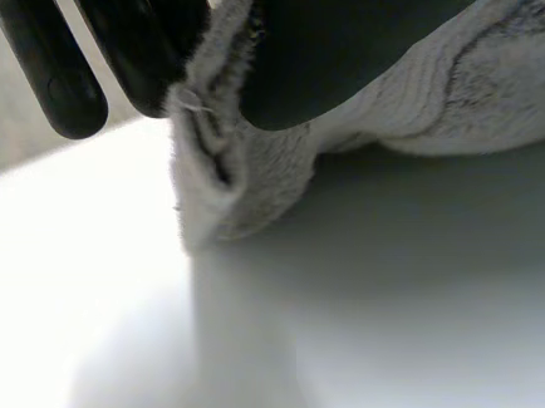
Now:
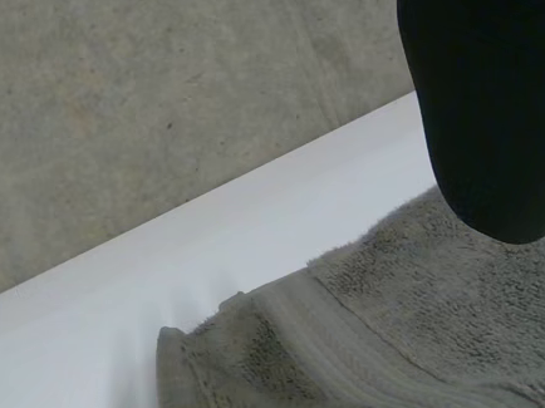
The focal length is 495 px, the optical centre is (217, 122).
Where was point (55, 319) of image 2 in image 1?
[76, 186]
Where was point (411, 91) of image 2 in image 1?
hidden
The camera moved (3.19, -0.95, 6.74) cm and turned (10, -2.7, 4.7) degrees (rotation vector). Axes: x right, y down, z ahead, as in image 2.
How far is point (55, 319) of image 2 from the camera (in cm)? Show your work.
Match in image 1: (76, 186)
Lens distortion: small
With the camera's turn undone = (76, 186) rotated by (-10, 2.7, -4.7) degrees = (105, 286)
Shift in x = 105 - 55 = 50 px
Pixels from centre = 105 - 217 = -112 px
Depth = (focal length * move right - pixels from centre * move ahead) / shift = (495 * 3.19 - (-112) * 6.74) / 50 = (1579.05 - (-754.88)) / 50 = 2333.93 / 50 = 46.7 cm
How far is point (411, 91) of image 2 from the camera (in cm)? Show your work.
Match in image 1: hidden, so can't triangulate
Depth by eye ≈ 69.7 cm
